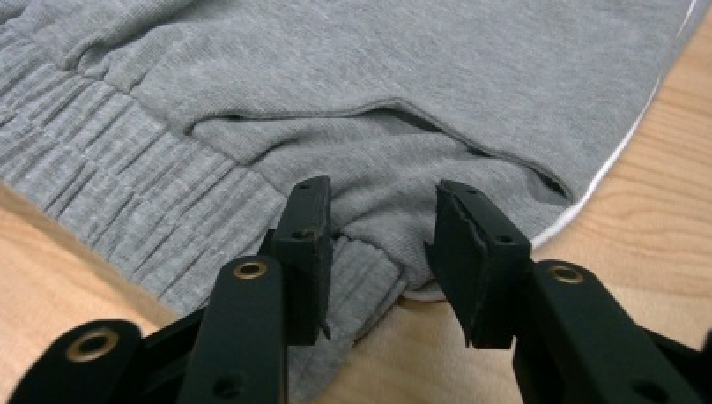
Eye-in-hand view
which one closer to camera, the surface at <453, 39> or the surface at <333, 154>? The surface at <333, 154>.
Say whether the surface at <651, 113> sits closer to the lens than the surface at <480, 323> does. No.
From the surface at <333, 154>, how far is the surface at <651, 113> (inches)? 4.8 inches.
I need the actual distance from the surface at <480, 323> to the surface at <707, 205>, not the on-screen one. Measure in inches. 4.3 inches.
how about the surface at <707, 205>, is it farther than 2.5 inches from the camera Yes.
How far is the surface at <32, 99> located from the surface at <453, 39> (inches)? 5.7 inches.
Could you estimate how far the surface at <637, 184> is from the camera (inches)? 5.1 inches.
